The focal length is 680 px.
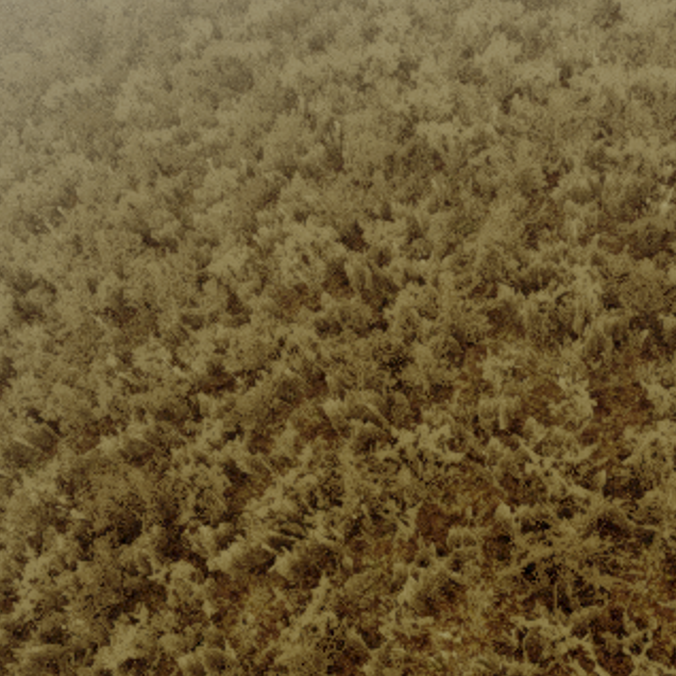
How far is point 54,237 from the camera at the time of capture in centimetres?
806

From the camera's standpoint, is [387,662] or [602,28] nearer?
[387,662]

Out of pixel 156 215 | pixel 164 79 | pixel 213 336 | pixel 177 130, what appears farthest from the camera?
pixel 164 79

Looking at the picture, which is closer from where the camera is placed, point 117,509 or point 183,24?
point 117,509

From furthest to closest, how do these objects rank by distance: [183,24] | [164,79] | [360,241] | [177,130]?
[183,24], [164,79], [177,130], [360,241]

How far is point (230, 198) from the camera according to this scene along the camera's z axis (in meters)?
7.90

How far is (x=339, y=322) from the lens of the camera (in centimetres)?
631

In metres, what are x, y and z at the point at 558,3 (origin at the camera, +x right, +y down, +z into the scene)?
(2.86, -4.40, 8.83)

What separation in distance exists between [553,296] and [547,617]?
249cm

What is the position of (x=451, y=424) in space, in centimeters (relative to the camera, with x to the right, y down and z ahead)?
(88, 66, 548)

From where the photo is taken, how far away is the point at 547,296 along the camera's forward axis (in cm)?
570

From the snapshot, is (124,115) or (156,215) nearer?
(156,215)

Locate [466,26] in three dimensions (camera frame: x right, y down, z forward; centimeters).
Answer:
(157, -385, 826)

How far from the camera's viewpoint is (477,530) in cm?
496

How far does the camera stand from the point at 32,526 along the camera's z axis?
576 centimetres

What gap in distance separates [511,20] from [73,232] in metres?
6.08

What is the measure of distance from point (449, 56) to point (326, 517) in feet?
18.5

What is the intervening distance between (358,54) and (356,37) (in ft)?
2.85

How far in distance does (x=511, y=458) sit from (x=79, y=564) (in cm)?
344

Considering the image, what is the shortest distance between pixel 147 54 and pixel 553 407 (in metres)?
8.39

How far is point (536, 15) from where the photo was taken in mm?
8525

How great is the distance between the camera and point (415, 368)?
18.8ft

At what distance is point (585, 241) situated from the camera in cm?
646
